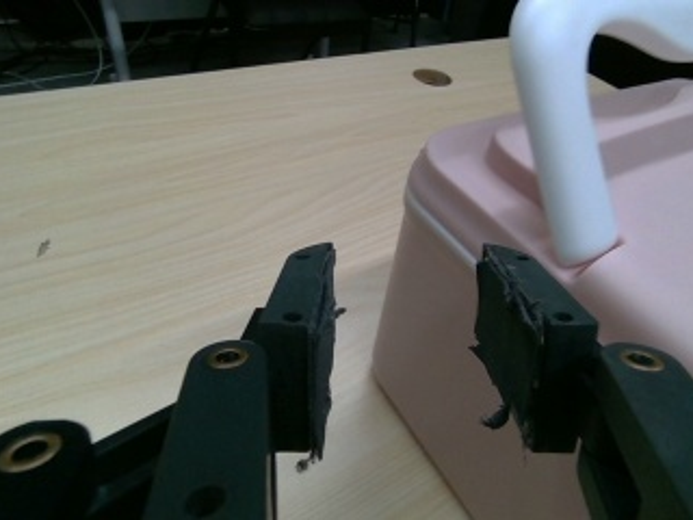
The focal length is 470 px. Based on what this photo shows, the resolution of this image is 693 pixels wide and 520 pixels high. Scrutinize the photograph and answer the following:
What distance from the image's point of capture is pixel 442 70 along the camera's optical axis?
0.595 meters

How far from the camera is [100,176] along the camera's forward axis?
1.206 feet

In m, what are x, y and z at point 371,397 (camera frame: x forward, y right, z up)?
(0.258, 0.014, -0.076)

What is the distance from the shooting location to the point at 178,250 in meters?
0.322

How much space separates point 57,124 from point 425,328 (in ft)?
1.246

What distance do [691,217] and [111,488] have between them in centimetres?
16.6

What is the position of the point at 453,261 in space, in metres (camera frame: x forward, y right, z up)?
(0.166, 0.038, 0.000)

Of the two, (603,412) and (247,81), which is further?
(247,81)

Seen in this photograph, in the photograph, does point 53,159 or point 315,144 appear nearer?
point 53,159

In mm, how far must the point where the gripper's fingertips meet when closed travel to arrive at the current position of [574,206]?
52

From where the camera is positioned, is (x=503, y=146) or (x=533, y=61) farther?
(x=503, y=146)

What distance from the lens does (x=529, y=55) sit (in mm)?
119

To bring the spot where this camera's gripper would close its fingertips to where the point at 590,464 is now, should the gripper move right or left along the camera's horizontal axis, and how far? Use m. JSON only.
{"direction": "right", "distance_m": 0.022}

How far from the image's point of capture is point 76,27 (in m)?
1.744

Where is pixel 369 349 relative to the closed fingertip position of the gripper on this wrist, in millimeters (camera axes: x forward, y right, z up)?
(167, -1, -46)

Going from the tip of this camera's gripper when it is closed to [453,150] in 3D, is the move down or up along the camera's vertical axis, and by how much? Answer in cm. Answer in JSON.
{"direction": "up", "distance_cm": 4.7}

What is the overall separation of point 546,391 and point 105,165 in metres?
0.387

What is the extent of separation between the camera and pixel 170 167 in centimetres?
38.5

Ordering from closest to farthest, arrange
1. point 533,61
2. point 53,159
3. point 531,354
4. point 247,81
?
1. point 531,354
2. point 533,61
3. point 53,159
4. point 247,81

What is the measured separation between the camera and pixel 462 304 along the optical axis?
0.564ft

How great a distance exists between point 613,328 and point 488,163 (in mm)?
71

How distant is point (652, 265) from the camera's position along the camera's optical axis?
0.123 metres

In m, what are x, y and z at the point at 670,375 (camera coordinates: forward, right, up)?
(0.064, 0.046, -0.016)

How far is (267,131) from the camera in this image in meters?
0.441

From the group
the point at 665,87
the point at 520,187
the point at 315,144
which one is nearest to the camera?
the point at 520,187

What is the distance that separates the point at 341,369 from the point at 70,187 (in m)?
0.247

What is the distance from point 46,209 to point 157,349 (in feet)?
0.498
